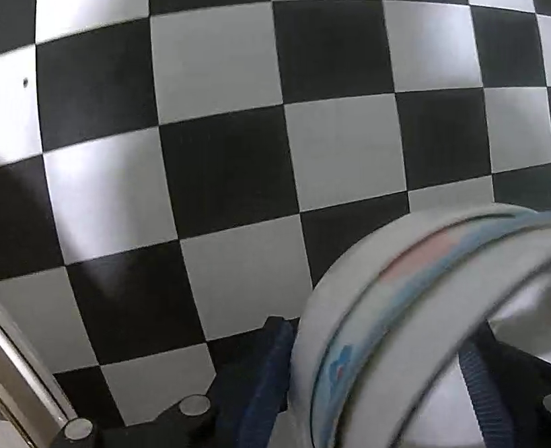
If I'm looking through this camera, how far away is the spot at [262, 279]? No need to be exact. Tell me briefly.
Depth: 15 cm.
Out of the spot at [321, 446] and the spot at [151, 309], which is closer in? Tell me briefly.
The spot at [321, 446], by the look of it.
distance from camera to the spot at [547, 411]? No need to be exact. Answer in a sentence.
It's 6 cm away.
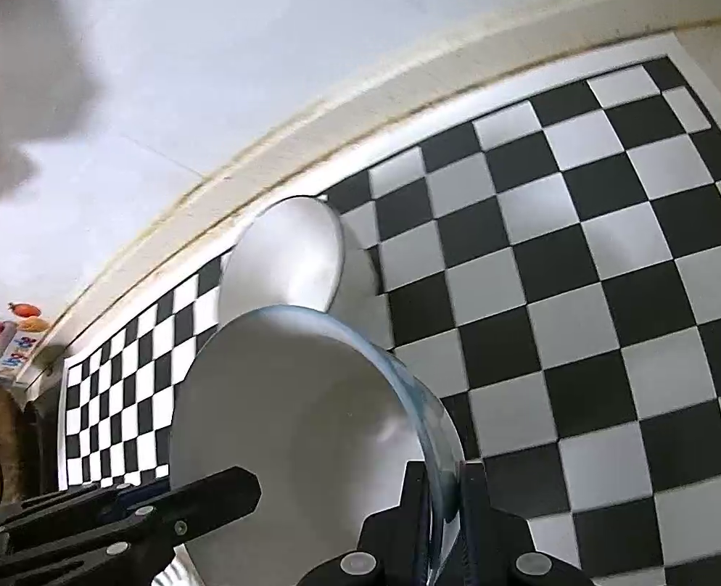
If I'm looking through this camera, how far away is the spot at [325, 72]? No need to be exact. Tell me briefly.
Depth: 31 cm.
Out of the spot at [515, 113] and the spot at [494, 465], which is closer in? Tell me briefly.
The spot at [494, 465], by the look of it.
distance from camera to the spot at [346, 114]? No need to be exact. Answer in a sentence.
It's 34 cm away.
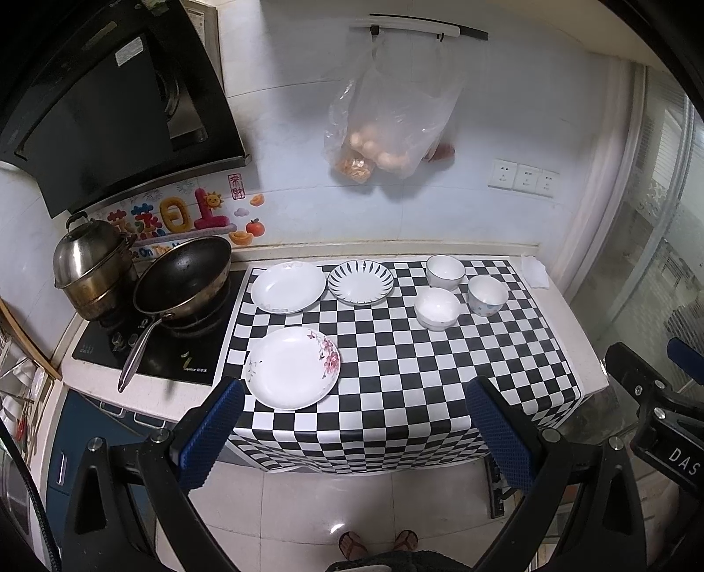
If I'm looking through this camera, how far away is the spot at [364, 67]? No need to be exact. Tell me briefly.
Depth: 43 cm.
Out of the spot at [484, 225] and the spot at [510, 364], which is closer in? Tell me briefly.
The spot at [510, 364], by the look of it.
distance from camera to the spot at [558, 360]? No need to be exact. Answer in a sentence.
It's 53 cm away.
